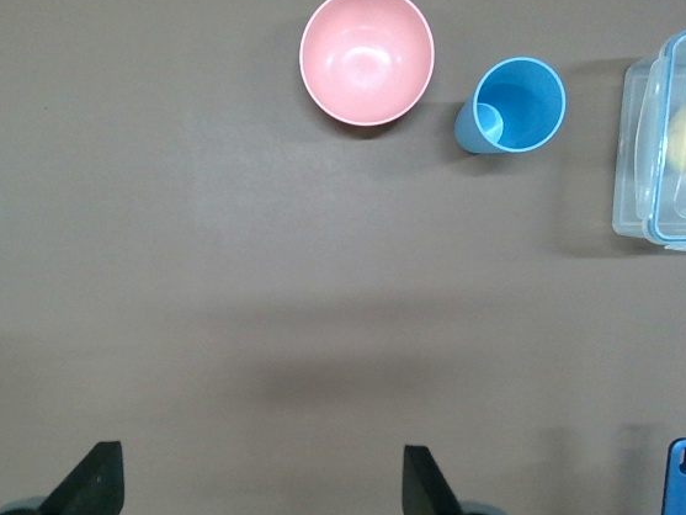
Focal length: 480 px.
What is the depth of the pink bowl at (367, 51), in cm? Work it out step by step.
True size ≈ 13.5 cm
Edge pixels: (299, 55), (432, 55)
Size in pixels = 432 − 299 = 133 px
Depth = focal length × true size / size in pixels = 480 × 13.5 / 133 = 48.7 cm
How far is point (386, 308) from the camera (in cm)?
55.8
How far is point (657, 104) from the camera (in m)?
0.471
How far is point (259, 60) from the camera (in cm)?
53.0
